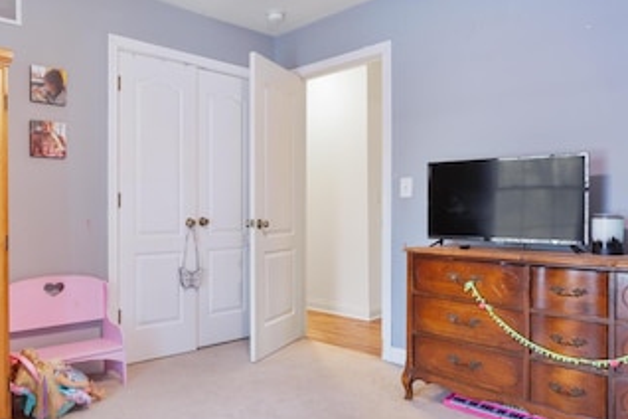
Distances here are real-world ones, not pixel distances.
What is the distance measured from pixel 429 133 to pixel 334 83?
2041 mm

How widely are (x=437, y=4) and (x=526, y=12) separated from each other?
1.71ft

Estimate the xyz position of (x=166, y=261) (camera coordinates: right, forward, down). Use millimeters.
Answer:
(-1040, 3460, 364)

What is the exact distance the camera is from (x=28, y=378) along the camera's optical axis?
228 centimetres

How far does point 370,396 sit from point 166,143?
6.68 feet

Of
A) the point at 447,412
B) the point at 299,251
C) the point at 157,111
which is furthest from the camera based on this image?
the point at 299,251

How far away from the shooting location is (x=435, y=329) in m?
2.77

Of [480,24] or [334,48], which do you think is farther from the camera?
[334,48]

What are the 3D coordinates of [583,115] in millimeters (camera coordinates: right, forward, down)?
(1297, 2873, -473)

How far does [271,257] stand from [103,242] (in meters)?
1.15

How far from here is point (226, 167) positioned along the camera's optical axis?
12.6 feet

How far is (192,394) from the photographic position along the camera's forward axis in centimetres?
276

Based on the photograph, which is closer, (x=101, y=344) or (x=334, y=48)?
(x=101, y=344)

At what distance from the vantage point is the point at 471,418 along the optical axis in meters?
2.68

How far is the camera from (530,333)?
2504mm

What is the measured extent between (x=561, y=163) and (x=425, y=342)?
1.09 m

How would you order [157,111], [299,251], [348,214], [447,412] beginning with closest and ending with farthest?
[447,412], [157,111], [299,251], [348,214]

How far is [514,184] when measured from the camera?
283 centimetres

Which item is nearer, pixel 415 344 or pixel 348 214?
pixel 415 344

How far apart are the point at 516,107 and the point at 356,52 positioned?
115cm

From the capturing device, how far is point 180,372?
123 inches

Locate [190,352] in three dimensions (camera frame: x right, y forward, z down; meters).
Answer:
(-0.89, 3.56, 1.01)

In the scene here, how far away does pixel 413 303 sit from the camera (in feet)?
9.32
